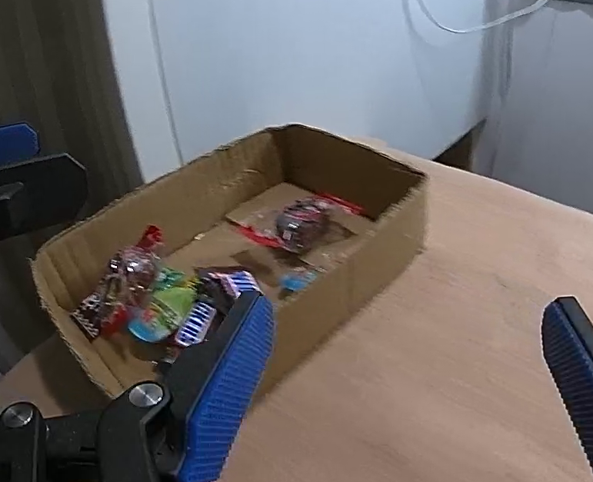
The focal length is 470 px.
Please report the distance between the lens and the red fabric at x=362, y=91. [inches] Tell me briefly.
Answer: I can't find the red fabric in this picture.
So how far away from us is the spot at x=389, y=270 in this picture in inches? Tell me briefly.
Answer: The camera is 13 inches from the spot at x=389, y=270.
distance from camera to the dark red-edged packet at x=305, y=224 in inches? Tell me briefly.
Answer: It's about 14 inches away.
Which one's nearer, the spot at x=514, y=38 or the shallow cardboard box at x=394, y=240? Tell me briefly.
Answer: The shallow cardboard box at x=394, y=240, it seems.
